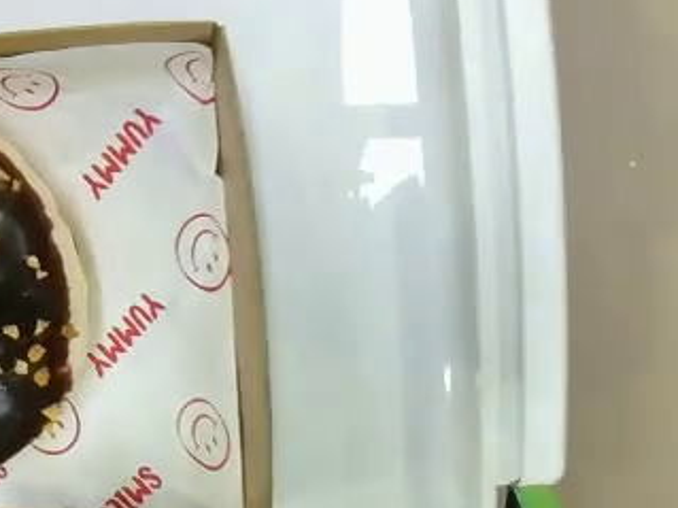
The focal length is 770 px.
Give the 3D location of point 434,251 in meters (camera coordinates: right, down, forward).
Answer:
(0.022, -0.001, 0.179)

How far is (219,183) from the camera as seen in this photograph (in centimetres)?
17.7

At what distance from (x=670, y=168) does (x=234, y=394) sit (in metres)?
0.12

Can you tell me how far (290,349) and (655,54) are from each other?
118 mm

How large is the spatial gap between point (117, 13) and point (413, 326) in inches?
4.05

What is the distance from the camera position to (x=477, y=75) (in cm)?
15.6

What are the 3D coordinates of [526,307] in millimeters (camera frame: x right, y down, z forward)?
(40, 11, 160)

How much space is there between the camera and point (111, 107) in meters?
0.17

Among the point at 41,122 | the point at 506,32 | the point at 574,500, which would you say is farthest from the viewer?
the point at 574,500

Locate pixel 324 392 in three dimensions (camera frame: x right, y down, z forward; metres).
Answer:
(-0.003, 0.034, 0.187)

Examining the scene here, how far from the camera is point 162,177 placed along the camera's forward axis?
177 mm

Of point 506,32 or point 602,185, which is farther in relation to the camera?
point 602,185

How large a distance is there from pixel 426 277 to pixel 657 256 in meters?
0.06

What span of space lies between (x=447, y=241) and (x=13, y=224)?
0.312 ft

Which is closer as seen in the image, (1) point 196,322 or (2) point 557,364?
(2) point 557,364

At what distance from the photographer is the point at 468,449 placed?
0.576 feet

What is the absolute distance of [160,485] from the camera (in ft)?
0.62

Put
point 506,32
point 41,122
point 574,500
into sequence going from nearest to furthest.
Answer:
point 506,32, point 41,122, point 574,500

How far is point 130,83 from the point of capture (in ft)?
0.56

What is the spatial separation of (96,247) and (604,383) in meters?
0.13

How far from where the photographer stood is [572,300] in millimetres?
188

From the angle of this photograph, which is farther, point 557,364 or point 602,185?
point 602,185

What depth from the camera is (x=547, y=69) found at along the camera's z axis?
15.3 centimetres
